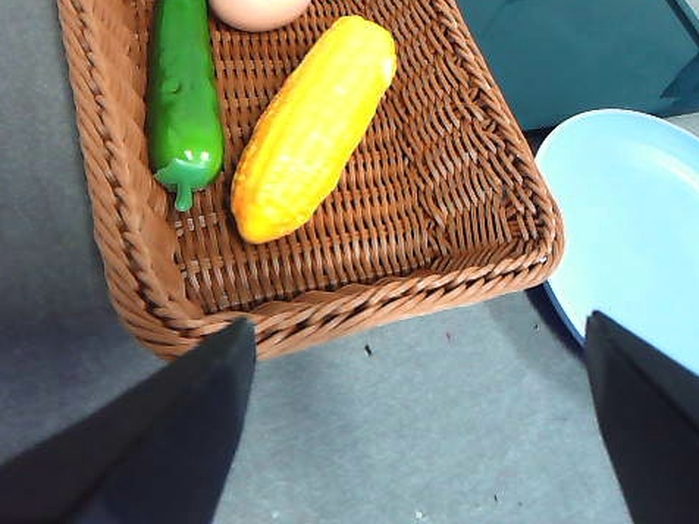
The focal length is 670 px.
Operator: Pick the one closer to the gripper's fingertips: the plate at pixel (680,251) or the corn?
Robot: the corn
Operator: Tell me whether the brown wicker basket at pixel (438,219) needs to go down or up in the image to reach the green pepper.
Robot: up
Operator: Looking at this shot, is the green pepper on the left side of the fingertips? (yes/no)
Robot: yes
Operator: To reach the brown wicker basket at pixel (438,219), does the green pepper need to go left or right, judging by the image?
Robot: right
